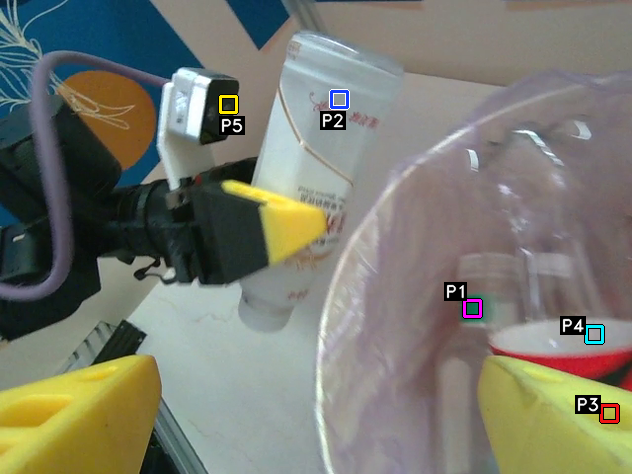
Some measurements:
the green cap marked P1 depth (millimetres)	262
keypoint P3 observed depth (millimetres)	71
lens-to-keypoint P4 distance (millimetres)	166
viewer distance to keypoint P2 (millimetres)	206
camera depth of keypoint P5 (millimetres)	255
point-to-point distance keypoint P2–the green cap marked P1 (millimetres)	163
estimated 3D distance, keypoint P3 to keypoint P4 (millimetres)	117
